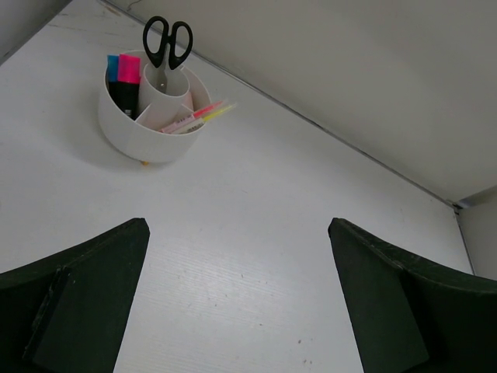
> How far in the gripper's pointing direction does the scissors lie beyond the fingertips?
29.7 centimetres
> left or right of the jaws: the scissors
left
